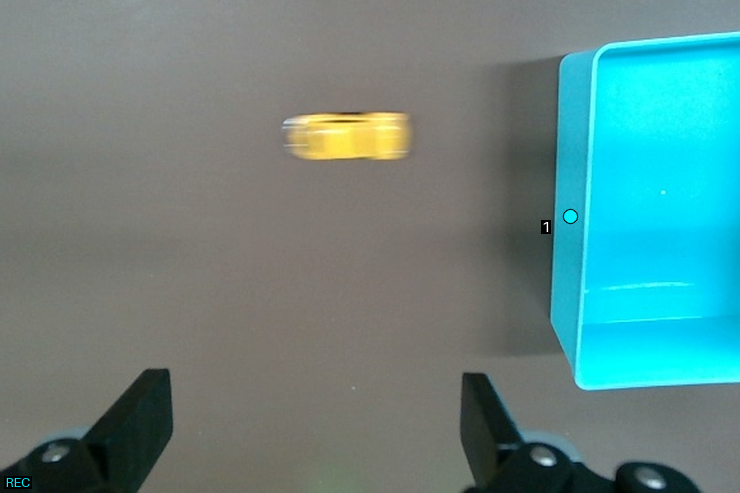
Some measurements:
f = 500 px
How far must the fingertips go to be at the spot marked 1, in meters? About 0.382 m
